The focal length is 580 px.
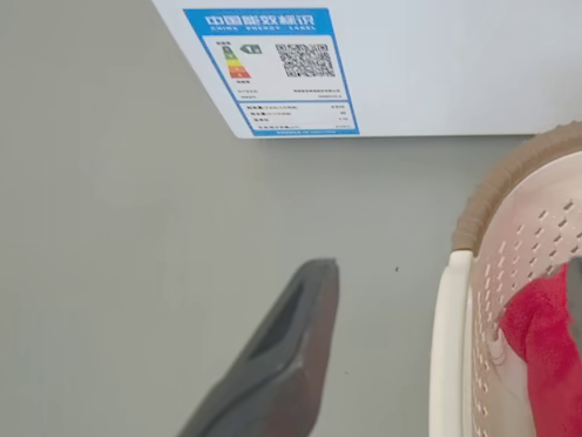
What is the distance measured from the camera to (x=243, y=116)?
0.397 metres

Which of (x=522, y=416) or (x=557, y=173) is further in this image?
(x=522, y=416)

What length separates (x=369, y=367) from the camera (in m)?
0.354

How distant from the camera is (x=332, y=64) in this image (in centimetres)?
33.2

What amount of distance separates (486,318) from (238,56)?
0.647 feet

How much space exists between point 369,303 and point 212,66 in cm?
16.7

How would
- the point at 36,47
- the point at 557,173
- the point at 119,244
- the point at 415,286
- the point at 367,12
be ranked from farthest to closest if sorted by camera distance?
the point at 36,47 > the point at 119,244 > the point at 415,286 > the point at 367,12 > the point at 557,173

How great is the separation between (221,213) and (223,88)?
9.6 cm

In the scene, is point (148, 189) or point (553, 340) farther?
point (148, 189)

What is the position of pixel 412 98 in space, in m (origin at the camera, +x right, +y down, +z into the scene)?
(0.072, -0.073, 0.347)

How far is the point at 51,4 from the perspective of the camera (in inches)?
22.14

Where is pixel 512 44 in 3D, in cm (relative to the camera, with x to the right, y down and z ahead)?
(11.2, -9.2, 28.5)

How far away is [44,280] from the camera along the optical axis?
0.450 meters

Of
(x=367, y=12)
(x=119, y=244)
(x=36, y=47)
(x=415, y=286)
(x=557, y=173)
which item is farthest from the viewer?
(x=36, y=47)

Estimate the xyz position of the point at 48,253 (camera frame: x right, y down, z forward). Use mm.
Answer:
(-161, 24, 458)

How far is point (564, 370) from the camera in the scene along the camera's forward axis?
0.286m

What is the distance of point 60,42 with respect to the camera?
0.541 meters

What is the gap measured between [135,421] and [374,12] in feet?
0.916

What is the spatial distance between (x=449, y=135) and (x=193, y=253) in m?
0.194

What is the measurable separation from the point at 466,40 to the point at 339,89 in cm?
8.8

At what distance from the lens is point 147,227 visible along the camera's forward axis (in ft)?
1.456

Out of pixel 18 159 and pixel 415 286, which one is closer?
pixel 415 286

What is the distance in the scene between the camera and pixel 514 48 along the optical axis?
0.288m
